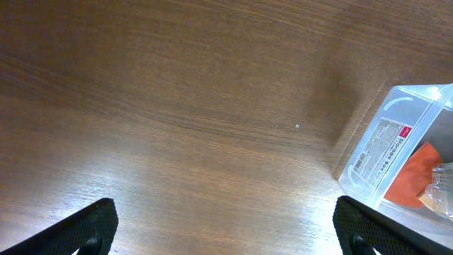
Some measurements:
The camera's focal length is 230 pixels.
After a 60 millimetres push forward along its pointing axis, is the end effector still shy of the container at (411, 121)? yes
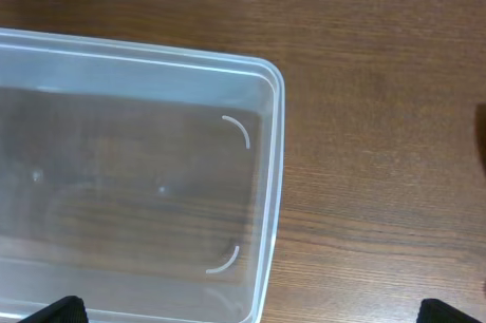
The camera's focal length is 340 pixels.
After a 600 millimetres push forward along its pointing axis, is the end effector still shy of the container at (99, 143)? no
